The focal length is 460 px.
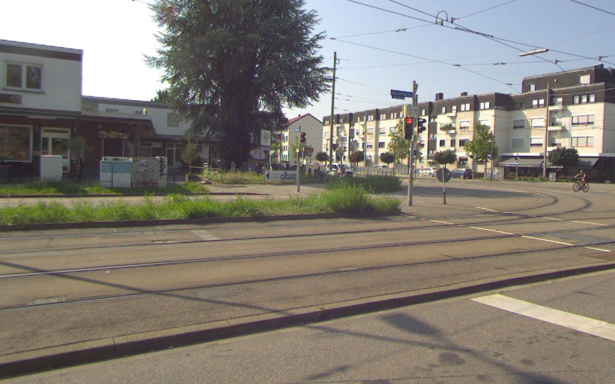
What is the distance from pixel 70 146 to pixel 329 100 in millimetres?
23603

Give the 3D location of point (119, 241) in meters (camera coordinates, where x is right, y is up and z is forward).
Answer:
(-3.35, -0.84, 8.19)

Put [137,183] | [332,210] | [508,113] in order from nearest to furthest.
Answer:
1. [332,210]
2. [137,183]
3. [508,113]

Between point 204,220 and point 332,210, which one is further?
point 332,210

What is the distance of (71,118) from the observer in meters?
26.5

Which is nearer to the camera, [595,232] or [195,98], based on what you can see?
[595,232]

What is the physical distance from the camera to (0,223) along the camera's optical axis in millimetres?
9014

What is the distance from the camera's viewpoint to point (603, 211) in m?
16.5

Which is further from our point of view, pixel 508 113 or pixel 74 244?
pixel 508 113

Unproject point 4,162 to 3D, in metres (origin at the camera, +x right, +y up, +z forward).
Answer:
(-16.72, 1.57, 25.23)

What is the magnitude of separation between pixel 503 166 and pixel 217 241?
61.9 metres

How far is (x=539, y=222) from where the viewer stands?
12689mm

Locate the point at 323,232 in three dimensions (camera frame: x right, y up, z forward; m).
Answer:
(0.34, -0.82, 9.75)

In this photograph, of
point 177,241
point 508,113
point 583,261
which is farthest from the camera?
point 508,113

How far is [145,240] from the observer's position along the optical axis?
27.0 feet

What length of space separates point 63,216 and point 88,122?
20728 millimetres

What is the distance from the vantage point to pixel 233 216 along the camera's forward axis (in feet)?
37.5

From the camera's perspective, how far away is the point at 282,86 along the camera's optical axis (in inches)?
1388

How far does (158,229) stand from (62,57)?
64.1 ft

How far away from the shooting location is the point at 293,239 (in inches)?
345

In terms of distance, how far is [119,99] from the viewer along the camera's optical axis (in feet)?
150

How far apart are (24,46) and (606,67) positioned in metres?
70.1

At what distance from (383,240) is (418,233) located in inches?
50.4
